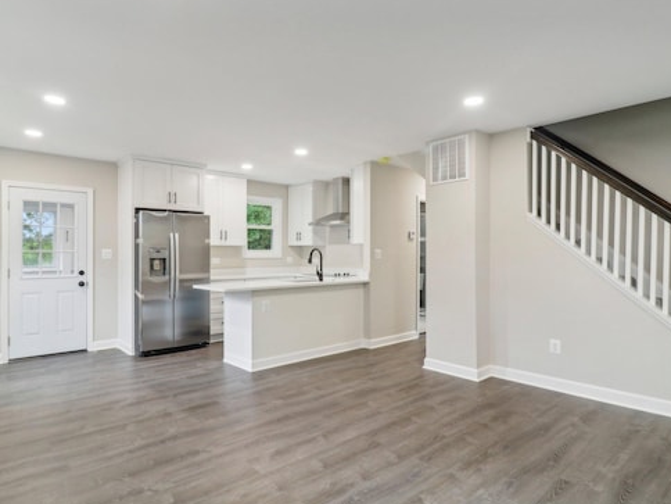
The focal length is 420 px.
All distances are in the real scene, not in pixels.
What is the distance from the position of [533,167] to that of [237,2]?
3125 mm

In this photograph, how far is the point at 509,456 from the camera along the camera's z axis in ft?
8.38

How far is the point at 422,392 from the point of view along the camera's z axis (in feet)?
12.2

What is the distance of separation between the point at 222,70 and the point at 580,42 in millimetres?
2159

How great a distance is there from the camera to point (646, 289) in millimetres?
3827

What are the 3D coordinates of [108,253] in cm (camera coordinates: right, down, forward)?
(-294, 2, 541)

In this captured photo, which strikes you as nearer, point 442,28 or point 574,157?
point 442,28

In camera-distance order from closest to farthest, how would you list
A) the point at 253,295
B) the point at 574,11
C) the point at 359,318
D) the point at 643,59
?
the point at 574,11 < the point at 643,59 < the point at 253,295 < the point at 359,318

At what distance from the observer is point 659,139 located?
3.92 meters

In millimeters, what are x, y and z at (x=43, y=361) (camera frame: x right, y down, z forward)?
(-3330, 1250, 4747)

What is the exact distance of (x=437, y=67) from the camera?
8.84 feet

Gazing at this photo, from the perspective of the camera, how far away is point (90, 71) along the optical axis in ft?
9.05

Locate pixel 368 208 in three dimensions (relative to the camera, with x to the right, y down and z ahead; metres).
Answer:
(0.43, -0.57, 5.52)

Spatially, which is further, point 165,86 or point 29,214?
point 29,214

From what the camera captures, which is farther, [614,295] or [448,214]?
[448,214]

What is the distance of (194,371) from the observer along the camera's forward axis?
4408 mm

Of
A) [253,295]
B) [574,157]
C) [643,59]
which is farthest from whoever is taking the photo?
[253,295]

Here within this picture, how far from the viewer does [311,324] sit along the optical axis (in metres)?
4.95

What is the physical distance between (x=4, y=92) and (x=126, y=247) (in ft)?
8.01

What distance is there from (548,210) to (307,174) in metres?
3.35

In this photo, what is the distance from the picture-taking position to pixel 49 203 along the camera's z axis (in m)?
5.05

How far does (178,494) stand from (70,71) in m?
2.68

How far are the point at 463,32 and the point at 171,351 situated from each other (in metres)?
4.80
